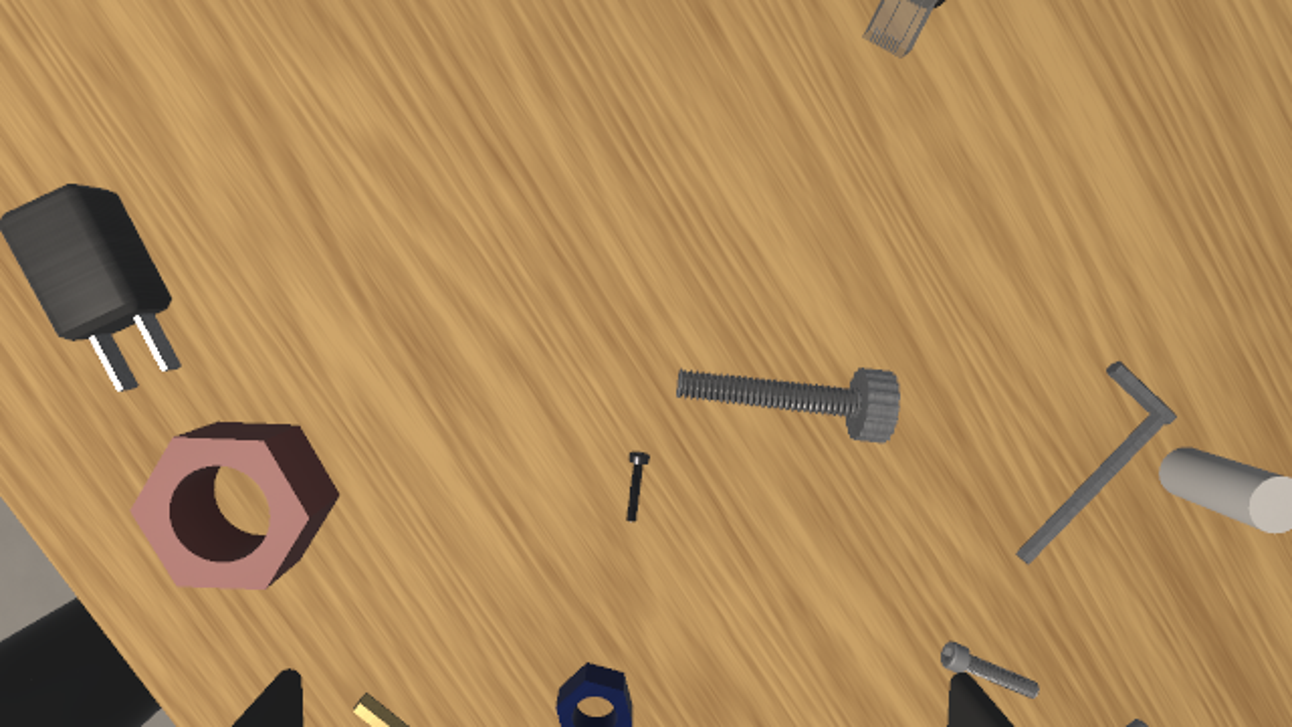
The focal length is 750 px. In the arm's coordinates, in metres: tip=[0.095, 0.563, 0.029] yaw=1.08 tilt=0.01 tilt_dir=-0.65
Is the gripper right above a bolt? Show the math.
Bolt: at (636, 483)
Where the gripper would land: (631, 473)
Gap right in the picture ~ 0.001 m
Gap up in the picture ~ -0.002 m
Picture right, in the arm's axes = (cos(yaw), sin(yaw)) = (cos(1.08), sin(1.08)) = (0.471, 0.882)
Picture up, in the arm's axes = (-sin(yaw), cos(yaw)) = (-0.882, 0.471)
Move = gap right * picture right + gap up * picture up = 0.001 * (0.471, 0.882) + (-0.002) * (-0.882, 0.471) = (0.002, 0.000) m
Goal = tip + move = (0.095, 0.563) + (0.002, 0.000) = (0.097, 0.563) m
Length of the move = sqrt(0.002**2 + 0.000**2) = 0.002 m
Lined up (within 0.02 m)? 0.002 < 0.02, so yes
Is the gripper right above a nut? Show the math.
Nut: at (594, 685)
Where the gripper would land: (631, 473)
Gap right in the picture ~ -0.009 m
Gap up in the picture ~ -0.057 m
Picture right, in the arm's axes = (cos(yaw), sin(yaw)) = (cos(1.08), sin(1.08)) = (0.471, 0.882)
Picture up, in the arm's axes = (-sin(yaw), cos(yaw)) = (-0.882, 0.471)
Move = gap right * picture right + gap up * picture up = -0.009 * (0.471, 0.882) + (-0.057) * (-0.882, 0.471) = (0.046, -0.035) m
Goal = tip + move = (0.095, 0.563) + (0.046, -0.035) = (0.141, 0.528) m
Length of the move = sqrt(0.046**2 + (-0.035)**2) = 0.058 m
Lined up (within 0.02 m)? 0.058 >= 0.02, so no
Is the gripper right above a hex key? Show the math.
Hex key: at (1109, 465)
Where the gripper would land: (631, 473)
Gap right in the picture ~ 0.131 m
Gap up in the picture ~ 0.004 m
Picture right, in the arm's axes = (cos(yaw), sin(yaw)) = (cos(1.08), sin(1.08)) = (0.471, 0.882)
Picture up, in the arm's axes = (-sin(yaw), cos(yaw)) = (-0.882, 0.471)
Move = gap right * picture right + gap up * picture up = 0.131 * (0.471, 0.882) + 0.004 * (-0.882, 0.471) = (0.058, 0.117) m
Goal = tip + move = (0.095, 0.563) + (0.058, 0.117) = (0.153, 0.680) m
Length of the move = sqrt(0.058**2 + 0.117**2) = 0.131 m
Lined up (within 0.02 m)? 0.131 >= 0.02, so no
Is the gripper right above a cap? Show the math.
Cap: at (1230, 487)
Where the gripper would land: (631, 473)
Gap right in the picture ~ 0.148 m
Gap up in the picture ~ 0.004 m
Picture right, in the arm's axes = (cos(yaw), sin(yaw)) = (cos(1.08), sin(1.08)) = (0.471, 0.882)
Picture up, in the arm's axes = (-sin(yaw), cos(yaw)) = (-0.882, 0.471)
Move = gap right * picture right + gap up * picture up = 0.148 * (0.471, 0.882) + 0.004 * (-0.882, 0.471) = (0.066, 0.132) m
Goal = tip + move = (0.095, 0.563) + (0.066, 0.132) = (0.161, 0.695) m
Length of the move = sqrt(0.066**2 + 0.132**2) = 0.148 m
Lined up (within 0.02 m)? 0.148 >= 0.02, so no
